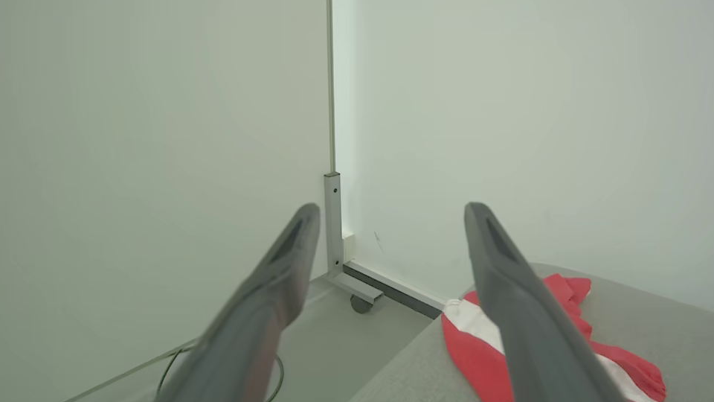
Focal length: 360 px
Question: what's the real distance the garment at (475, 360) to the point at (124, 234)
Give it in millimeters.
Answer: 614 mm

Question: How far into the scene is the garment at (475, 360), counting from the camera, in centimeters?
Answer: 35.5 cm

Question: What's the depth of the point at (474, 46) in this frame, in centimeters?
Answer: 74.6 cm

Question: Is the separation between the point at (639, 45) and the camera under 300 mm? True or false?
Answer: false

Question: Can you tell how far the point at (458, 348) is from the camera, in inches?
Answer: 15.0 in

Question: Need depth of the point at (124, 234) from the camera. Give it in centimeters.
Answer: 65.3 cm

